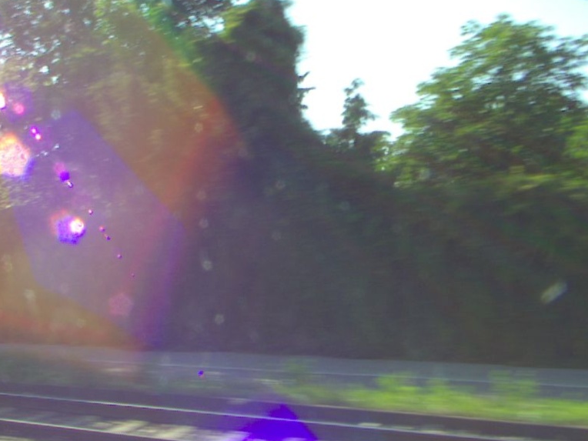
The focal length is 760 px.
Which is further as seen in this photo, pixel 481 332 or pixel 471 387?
pixel 481 332

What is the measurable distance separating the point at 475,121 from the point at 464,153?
2.57 meters

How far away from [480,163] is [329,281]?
9.05 m

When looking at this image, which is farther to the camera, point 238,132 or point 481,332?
point 238,132

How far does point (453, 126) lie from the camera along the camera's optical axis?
21795 mm

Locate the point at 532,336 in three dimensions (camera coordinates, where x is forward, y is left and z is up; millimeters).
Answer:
(12977, -3729, -1823)

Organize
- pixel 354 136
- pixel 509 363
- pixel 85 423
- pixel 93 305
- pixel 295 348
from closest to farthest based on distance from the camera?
pixel 85 423 → pixel 509 363 → pixel 295 348 → pixel 93 305 → pixel 354 136

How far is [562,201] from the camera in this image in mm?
13030

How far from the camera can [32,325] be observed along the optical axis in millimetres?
16962

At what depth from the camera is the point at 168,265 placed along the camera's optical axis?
15.4 m

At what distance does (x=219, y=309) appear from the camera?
15.0 meters

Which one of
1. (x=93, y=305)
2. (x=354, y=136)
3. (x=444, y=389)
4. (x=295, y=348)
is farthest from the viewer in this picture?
(x=354, y=136)

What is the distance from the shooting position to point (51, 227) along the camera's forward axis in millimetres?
16606

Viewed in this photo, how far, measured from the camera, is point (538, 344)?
1292 cm

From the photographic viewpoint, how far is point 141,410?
8458 millimetres

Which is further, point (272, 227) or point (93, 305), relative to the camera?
point (93, 305)

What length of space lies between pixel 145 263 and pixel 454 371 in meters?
6.51

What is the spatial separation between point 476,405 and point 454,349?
4.83 meters

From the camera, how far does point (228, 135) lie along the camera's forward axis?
15506 mm

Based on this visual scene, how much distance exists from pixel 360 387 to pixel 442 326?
12.4 ft

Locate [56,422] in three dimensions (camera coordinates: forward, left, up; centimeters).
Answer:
(847, 278, -228)

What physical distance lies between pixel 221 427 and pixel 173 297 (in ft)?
24.3

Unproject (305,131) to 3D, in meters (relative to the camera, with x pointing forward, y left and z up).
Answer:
(15.78, -0.18, 1.72)
